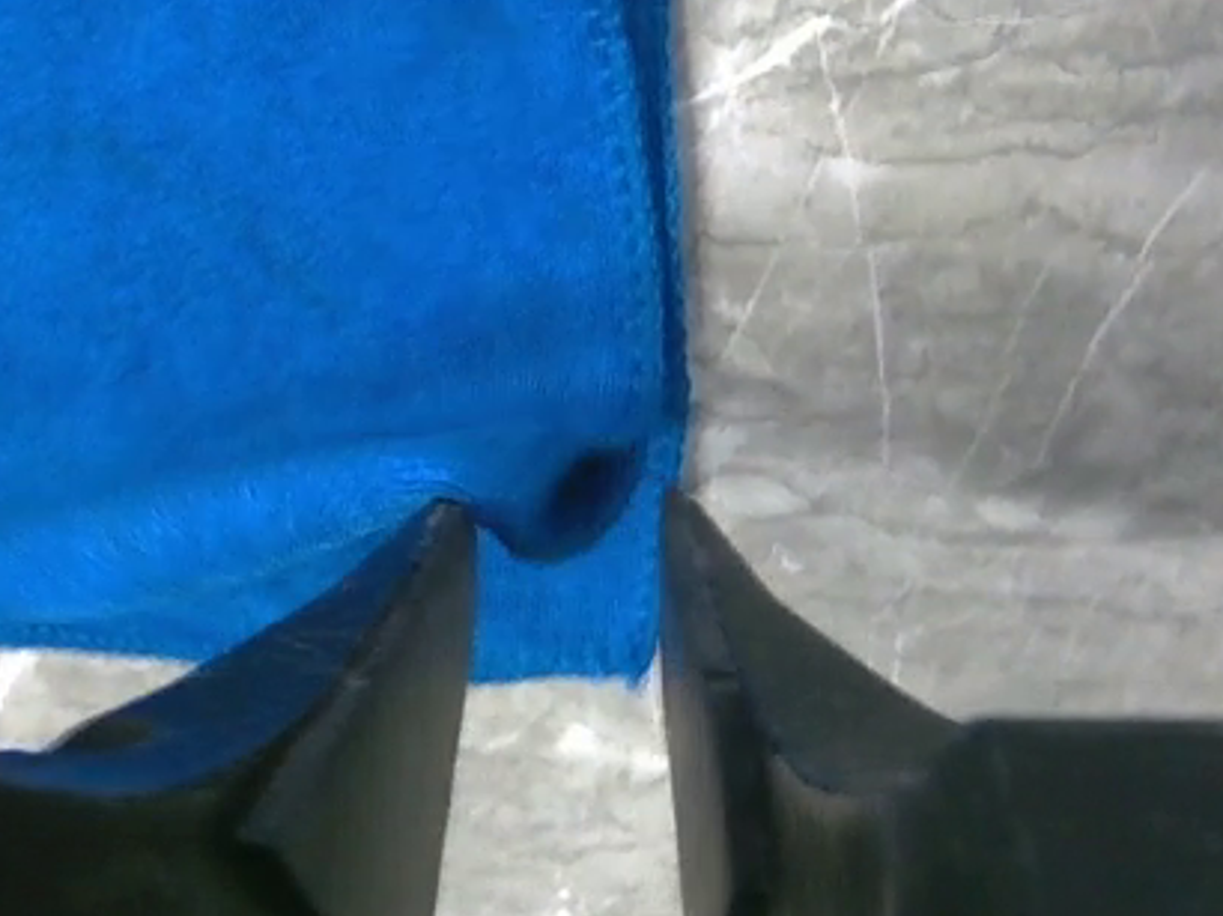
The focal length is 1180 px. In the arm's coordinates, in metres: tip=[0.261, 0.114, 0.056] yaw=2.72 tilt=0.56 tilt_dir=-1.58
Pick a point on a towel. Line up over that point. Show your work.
Towel: pixel (105, 117)
Where the gripper would land: (631, 412)
Offset right in the image ~ -0.084 m
Offset up in the image ~ 0.043 m
Image right, in the arm's axes = (cos(yaw), sin(yaw)) = (cos(2.72), sin(2.72)) = (-0.912, 0.409)
Image up, in the arm's axes = (-sin(yaw), cos(yaw)) = (-0.409, -0.912)
Move = offset right * image right + offset up * image up = -0.084 * (-0.912, 0.409) + 0.043 * (-0.409, -0.912) = (0.059, -0.074) m
Goal = tip + move = (0.261, 0.114) + (0.059, -0.074) = (0.320, 0.040) m
Distance to move = sqrt(0.059**2 + (-0.074)**2) = 0.095 m
Already lined up (within 0.02 m)? 0.095 >= 0.02, so no
